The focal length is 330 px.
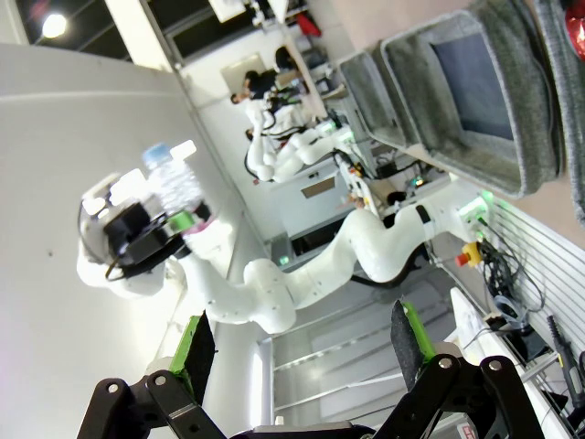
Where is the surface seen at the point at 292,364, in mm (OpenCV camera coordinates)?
(48, 1490, 3505)

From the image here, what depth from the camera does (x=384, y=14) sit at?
0.568m

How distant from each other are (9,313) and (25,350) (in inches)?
7.55

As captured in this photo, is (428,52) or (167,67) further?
(167,67)

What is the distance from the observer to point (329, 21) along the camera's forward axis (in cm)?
369.5

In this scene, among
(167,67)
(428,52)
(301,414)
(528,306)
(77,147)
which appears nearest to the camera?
(428,52)

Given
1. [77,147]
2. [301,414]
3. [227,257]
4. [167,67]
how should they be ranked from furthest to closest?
[167,67]
[227,257]
[301,414]
[77,147]

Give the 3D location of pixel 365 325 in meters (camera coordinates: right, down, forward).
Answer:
(0.887, 1.107, 3.711)

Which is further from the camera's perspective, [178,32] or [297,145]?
[178,32]

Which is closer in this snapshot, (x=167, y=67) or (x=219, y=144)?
(x=167, y=67)

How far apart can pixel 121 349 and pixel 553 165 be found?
217.6 centimetres

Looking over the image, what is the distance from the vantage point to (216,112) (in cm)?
553.7

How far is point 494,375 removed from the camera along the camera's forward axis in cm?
8.7

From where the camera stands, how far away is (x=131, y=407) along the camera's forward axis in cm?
9.8

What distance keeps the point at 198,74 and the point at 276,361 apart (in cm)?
474.7

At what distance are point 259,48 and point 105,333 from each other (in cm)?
512.7

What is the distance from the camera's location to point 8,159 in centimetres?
143.0

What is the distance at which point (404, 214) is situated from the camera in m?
0.871

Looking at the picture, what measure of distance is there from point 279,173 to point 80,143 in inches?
62.78

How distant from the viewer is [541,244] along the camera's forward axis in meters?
0.594

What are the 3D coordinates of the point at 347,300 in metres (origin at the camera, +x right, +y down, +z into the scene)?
(0.764, 0.914, 4.216)

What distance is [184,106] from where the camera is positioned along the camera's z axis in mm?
5100

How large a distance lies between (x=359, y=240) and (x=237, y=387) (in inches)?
98.25
